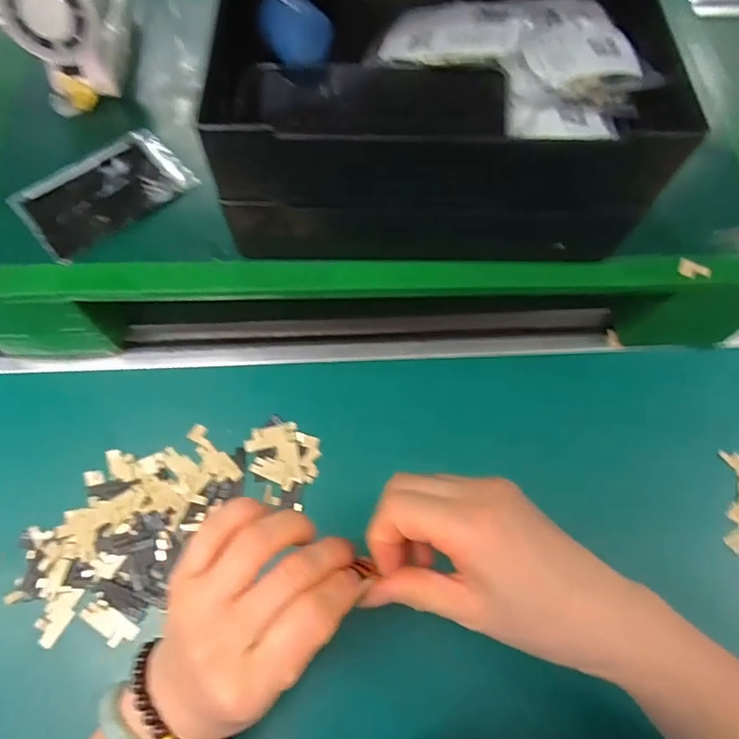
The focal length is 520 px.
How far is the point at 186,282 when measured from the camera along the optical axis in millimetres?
347

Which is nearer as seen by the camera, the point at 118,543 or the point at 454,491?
the point at 454,491

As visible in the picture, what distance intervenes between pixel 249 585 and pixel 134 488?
0.715ft

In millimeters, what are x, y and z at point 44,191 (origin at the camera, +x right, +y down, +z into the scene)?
(-230, -126, 361)

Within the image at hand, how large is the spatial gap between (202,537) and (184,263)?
201 millimetres

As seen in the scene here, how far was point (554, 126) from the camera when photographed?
0.977ft

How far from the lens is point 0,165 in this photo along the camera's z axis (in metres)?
0.368

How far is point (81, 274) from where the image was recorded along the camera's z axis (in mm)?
339

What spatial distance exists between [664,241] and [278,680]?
0.364m

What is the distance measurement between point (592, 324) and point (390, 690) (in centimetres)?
33.3

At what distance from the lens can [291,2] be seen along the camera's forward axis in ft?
1.018

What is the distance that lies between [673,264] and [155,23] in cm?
45.8

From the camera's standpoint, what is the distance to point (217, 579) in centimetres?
21.0

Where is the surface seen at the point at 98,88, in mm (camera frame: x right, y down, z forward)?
(-207, -214, 389)

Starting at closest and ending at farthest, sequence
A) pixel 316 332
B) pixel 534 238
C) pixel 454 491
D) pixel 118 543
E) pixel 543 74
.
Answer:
pixel 454 491, pixel 543 74, pixel 534 238, pixel 118 543, pixel 316 332

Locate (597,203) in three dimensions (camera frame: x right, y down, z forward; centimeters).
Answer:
(13.2, -9.7, 30.4)

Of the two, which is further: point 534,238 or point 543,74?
point 534,238

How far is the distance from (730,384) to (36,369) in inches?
22.72

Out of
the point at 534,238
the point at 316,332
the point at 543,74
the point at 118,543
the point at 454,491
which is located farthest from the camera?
the point at 316,332

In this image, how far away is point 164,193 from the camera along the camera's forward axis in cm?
36.5

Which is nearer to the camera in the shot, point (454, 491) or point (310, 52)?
point (454, 491)

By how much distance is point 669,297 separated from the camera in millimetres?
376

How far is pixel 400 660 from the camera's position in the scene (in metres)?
0.355
